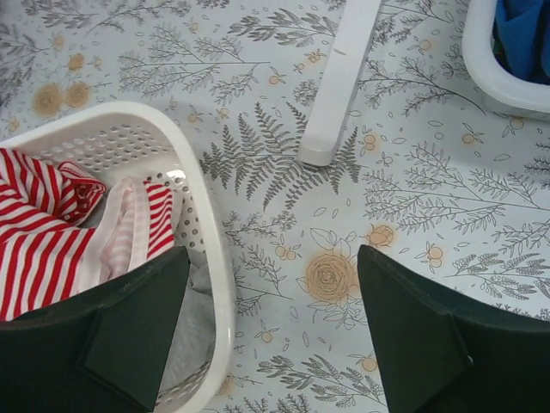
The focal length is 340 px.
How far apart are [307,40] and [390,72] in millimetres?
83

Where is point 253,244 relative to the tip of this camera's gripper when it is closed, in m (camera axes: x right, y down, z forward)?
(-0.018, 0.012, 0.160)

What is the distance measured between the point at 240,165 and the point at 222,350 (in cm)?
16.7

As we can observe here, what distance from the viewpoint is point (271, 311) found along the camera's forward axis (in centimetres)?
30.0

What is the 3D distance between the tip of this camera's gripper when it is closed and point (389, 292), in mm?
57

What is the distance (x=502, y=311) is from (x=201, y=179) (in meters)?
0.19

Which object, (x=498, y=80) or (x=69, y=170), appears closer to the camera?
(x=498, y=80)

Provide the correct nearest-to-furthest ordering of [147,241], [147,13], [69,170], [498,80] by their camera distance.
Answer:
[498,80] → [147,241] → [69,170] → [147,13]

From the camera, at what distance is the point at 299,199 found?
0.993ft

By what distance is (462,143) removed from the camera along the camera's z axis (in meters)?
0.27

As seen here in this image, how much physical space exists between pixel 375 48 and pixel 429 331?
11.11 inches

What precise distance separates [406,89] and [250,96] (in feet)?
0.46

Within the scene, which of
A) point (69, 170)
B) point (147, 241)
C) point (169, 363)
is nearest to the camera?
point (169, 363)

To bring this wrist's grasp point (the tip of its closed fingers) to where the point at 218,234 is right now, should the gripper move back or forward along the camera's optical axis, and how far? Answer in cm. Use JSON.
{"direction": "forward", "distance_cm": 7.8}

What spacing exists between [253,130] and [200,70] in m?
0.09

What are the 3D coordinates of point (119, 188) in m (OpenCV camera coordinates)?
(-0.139, -0.019, 0.302)

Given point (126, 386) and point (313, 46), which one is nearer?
point (126, 386)

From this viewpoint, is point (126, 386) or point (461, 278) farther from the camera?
point (461, 278)

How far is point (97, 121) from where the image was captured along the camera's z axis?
0.26m

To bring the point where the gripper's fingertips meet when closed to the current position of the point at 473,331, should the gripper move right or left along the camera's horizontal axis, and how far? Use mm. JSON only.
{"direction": "right", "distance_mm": 38}

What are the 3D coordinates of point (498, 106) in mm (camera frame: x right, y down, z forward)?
(168, -79, 252)

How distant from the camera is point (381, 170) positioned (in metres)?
0.29

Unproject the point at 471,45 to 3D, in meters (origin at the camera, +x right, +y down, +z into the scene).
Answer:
(0.107, -0.090, 0.182)

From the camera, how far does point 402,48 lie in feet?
0.96

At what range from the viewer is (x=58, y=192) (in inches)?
11.30

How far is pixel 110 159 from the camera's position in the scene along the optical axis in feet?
1.05

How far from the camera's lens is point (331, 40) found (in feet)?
1.01
